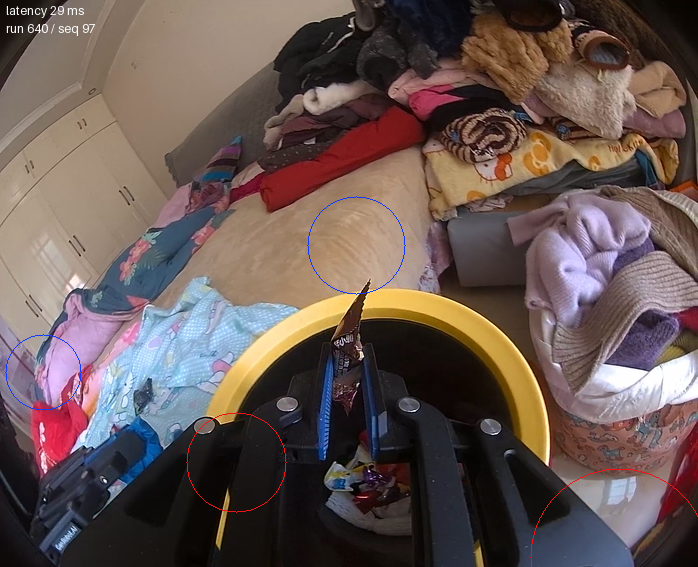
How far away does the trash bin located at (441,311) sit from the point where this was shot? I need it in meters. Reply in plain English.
Looks like 0.20 meters.

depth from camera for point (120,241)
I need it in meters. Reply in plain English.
Somewhere near 2.05 meters.

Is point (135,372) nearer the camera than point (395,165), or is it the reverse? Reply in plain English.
Point (135,372) is closer.

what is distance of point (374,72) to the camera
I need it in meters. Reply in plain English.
The camera is 0.52 meters from point (374,72).

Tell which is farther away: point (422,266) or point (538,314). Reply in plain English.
Point (422,266) sits farther back.

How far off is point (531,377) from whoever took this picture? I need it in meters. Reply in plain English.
The depth is 0.13 meters.

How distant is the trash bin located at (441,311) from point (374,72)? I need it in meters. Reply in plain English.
About 0.65 meters apart.

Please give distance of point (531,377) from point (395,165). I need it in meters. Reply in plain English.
approx 0.61 meters

